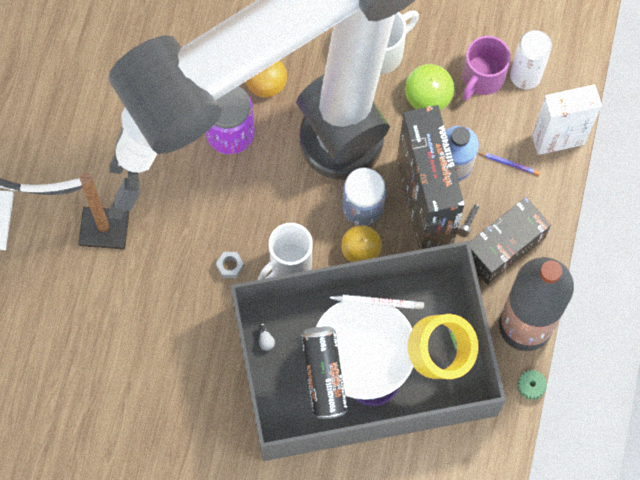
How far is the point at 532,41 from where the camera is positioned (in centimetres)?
279.3

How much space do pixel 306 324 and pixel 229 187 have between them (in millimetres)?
268

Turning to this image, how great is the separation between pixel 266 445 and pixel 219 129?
522 mm

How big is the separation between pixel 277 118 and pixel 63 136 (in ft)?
1.178

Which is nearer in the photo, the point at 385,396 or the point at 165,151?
the point at 165,151

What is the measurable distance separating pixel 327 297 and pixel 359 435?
9.86 inches

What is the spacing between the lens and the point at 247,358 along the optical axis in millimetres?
2645

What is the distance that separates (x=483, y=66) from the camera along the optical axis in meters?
2.920

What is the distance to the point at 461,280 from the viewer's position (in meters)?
2.807

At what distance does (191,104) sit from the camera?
2.223 metres

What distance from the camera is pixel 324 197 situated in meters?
2.852

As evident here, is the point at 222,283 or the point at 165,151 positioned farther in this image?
the point at 222,283

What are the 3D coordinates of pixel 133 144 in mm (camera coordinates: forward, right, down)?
(2341, -253, -130)

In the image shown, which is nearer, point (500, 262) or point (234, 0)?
point (500, 262)

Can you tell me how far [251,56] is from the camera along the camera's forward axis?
225.5cm

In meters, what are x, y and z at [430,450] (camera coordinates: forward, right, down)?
(2.726, 0.175, 0.333)

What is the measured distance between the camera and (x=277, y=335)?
2777 mm
